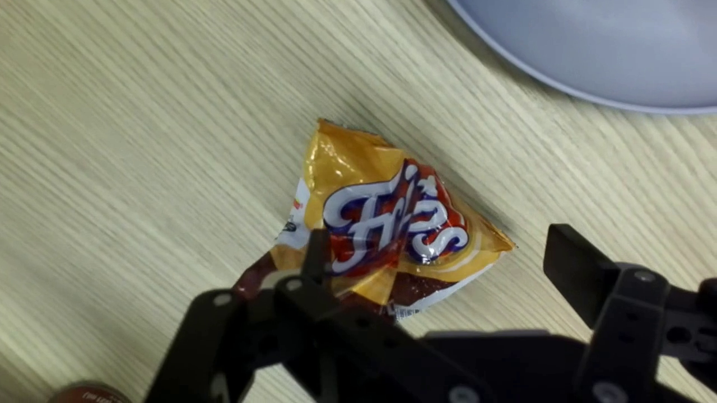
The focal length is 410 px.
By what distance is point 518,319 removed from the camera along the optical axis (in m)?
0.227

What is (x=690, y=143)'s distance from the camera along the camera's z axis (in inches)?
7.86

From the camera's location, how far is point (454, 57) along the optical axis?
0.192 meters

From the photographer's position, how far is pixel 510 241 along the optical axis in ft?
0.657

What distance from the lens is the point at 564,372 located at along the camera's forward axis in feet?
0.277

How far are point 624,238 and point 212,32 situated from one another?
0.229 meters

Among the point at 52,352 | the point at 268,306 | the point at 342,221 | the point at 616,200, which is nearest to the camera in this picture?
the point at 268,306

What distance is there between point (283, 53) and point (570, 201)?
16.0 cm

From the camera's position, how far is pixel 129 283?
8.82 inches

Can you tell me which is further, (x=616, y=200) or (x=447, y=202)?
(x=616, y=200)

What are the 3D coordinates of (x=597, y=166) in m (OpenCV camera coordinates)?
(0.117, -0.017, 0.204)

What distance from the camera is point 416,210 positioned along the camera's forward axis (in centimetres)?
16.9

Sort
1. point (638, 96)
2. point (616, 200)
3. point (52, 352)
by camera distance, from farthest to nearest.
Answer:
point (52, 352) > point (616, 200) > point (638, 96)

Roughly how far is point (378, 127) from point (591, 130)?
10.3 cm

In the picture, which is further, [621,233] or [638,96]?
[621,233]

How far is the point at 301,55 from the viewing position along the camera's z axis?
193mm

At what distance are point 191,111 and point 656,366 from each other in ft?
0.657

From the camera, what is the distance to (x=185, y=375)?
0.274 feet

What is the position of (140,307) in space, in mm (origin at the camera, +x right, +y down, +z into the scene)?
(-122, 59, 228)

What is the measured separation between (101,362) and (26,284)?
60 mm

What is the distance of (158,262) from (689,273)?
283 mm

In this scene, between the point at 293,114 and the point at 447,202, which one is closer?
the point at 447,202

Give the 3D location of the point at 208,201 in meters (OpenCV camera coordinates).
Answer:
(-0.079, 0.000, 0.212)
